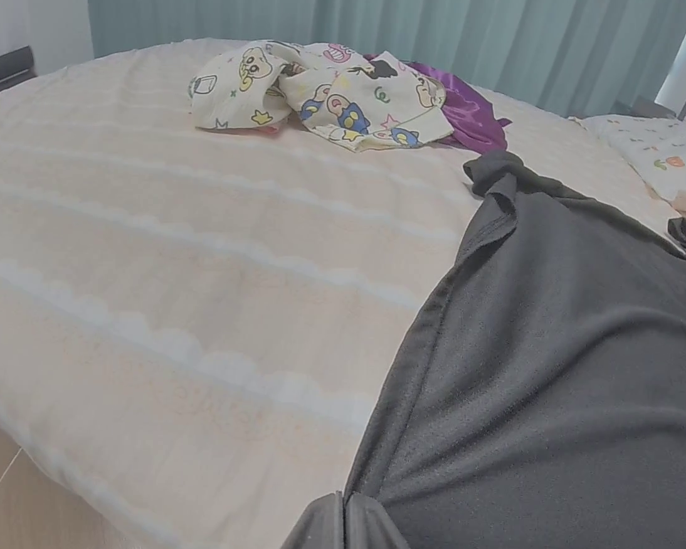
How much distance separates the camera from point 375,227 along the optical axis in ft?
0.752

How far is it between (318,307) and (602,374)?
15.8 centimetres

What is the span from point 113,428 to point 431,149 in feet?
1.290

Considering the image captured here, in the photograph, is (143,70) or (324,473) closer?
(324,473)

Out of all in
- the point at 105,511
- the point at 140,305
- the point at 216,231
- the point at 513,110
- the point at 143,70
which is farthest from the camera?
the point at 513,110

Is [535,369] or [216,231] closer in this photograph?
[535,369]

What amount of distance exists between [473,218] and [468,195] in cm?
6.4

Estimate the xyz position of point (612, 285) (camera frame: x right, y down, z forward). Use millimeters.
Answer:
(195, 0, 195)

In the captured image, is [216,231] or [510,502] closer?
[510,502]

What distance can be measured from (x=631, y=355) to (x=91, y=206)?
0.380 meters

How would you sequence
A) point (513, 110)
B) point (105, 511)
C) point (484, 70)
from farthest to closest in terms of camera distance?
point (484, 70)
point (513, 110)
point (105, 511)

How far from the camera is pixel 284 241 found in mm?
202

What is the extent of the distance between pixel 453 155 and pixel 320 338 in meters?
0.317

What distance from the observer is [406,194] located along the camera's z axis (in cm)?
27.5

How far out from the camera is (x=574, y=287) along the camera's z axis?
7.10 inches

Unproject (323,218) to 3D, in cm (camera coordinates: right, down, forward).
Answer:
(-1.4, -4.0, 22.9)

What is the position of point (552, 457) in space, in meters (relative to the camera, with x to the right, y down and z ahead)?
(0.089, 0.073, 0.106)

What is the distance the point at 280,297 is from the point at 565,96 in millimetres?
1776

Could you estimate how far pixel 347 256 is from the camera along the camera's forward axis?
199 millimetres

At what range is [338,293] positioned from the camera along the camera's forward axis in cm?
17.4

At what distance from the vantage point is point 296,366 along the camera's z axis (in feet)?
0.449

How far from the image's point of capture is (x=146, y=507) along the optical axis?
0.299ft

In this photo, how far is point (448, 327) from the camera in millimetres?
151
